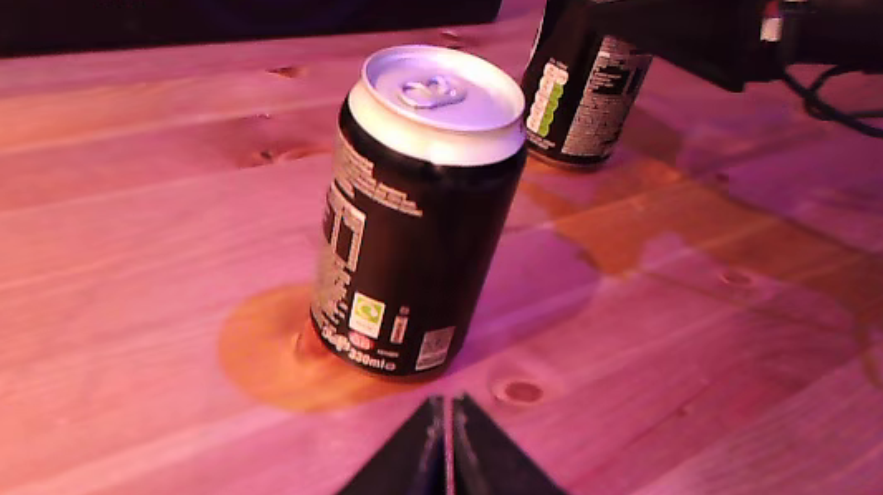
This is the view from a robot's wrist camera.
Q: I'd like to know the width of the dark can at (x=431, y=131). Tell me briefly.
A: The dark can at (x=431, y=131) measures 5.9 cm across.
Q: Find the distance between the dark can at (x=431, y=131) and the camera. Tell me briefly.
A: From where the picture was taken, the dark can at (x=431, y=131) is about 22.0 cm away.
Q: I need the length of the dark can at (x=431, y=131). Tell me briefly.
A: Tip to tip, the dark can at (x=431, y=131) measures about 11.8 cm.
